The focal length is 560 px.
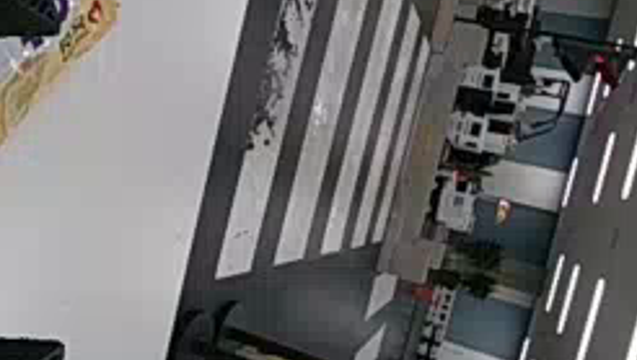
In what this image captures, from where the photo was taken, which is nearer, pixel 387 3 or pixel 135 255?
pixel 135 255

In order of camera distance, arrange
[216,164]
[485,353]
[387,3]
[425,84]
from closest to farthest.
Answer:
[216,164], [387,3], [425,84], [485,353]

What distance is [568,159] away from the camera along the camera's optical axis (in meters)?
14.289

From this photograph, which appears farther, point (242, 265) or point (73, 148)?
point (242, 265)

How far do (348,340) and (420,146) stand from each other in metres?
2.533

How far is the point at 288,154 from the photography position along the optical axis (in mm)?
3092

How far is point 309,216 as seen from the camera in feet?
12.296

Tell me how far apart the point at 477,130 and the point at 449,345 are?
24.115ft

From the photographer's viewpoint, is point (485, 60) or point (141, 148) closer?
point (141, 148)

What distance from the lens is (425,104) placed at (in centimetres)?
688.0

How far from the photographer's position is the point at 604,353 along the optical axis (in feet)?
22.588

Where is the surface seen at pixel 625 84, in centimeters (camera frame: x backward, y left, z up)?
(-1028.4, -529.3, 166.8)

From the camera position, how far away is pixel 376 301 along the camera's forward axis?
7.299m

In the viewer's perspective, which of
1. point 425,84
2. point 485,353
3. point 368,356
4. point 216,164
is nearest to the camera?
point 216,164

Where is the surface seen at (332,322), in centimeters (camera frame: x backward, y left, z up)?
(-518.9, -11.7, -130.8)

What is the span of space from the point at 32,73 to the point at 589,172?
41.528ft

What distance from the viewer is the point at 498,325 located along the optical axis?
46.854 ft

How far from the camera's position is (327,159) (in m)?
3.813

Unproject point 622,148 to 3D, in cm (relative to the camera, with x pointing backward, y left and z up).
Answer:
(-900.1, -459.6, 47.3)

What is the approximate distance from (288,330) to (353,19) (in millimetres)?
2136

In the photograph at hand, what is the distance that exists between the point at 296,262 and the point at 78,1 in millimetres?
3425

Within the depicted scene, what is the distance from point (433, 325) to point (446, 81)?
27.671 ft

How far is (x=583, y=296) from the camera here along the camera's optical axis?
9.003m
